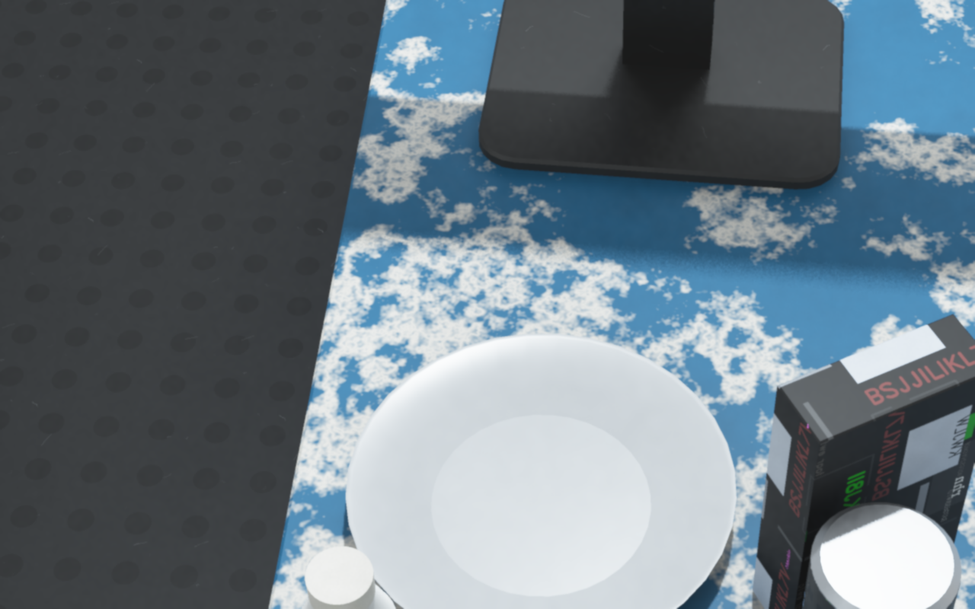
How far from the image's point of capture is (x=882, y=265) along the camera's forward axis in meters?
1.153

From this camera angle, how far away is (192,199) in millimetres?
2089

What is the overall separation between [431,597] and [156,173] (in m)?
1.196

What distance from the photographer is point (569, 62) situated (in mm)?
1259

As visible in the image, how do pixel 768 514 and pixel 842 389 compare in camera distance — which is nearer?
pixel 842 389

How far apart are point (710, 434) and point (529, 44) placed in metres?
0.332

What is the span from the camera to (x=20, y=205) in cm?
209.3

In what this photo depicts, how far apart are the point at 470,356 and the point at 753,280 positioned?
0.177m

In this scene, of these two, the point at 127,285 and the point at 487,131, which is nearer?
the point at 487,131

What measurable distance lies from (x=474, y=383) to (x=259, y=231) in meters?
1.000

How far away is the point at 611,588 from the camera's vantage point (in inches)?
39.76

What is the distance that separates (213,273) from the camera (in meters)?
2.021

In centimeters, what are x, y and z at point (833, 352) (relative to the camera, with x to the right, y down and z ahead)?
(19.3, 2.7, 111.2)

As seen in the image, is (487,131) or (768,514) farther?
(487,131)

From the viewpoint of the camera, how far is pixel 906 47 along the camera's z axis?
1.271m

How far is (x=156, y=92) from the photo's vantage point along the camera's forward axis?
2197mm

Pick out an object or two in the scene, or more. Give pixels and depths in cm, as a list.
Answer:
- box [867, 447]: 88.4 cm

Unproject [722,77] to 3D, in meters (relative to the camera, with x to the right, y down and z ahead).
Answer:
(0.147, -0.142, 1.245)
